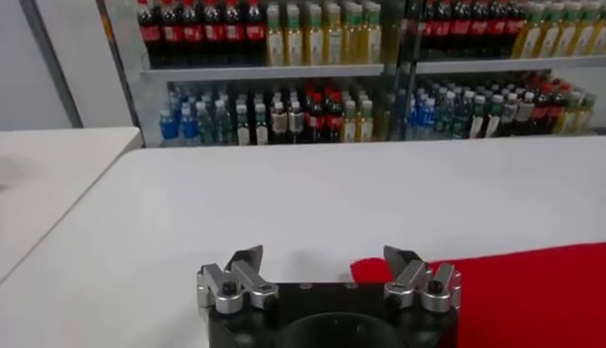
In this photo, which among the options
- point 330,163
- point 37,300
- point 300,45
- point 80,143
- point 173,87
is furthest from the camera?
point 173,87

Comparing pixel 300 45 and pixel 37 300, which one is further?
pixel 300 45

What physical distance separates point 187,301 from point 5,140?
17.99 inches

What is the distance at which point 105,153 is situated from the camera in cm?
43.1

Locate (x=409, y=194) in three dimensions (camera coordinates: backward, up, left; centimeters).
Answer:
(-34.6, -1.7, -11.8)

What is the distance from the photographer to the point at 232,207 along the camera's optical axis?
0.329 meters

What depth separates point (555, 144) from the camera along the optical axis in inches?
17.62

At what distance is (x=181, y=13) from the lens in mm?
1034

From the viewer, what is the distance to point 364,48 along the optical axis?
114.9 centimetres

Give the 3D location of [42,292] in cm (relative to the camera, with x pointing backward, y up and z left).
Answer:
(-24.1, -8.8, 20.3)

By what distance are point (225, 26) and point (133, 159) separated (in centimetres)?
81.2

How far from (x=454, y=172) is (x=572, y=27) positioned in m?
1.285

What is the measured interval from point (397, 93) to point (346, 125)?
9.35 inches

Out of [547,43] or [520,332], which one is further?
[547,43]

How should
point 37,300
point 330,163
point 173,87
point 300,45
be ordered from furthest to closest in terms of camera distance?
point 173,87
point 300,45
point 330,163
point 37,300

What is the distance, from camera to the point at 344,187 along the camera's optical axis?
359 millimetres

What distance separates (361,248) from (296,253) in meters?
0.058

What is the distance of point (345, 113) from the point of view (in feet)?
4.158

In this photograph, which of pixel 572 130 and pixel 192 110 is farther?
pixel 572 130

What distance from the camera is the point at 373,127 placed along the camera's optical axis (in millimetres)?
1324

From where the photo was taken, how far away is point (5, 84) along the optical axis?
1621 mm

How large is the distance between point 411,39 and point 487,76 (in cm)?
66.2

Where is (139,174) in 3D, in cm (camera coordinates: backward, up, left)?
(-38.6, 0.6, 20.3)
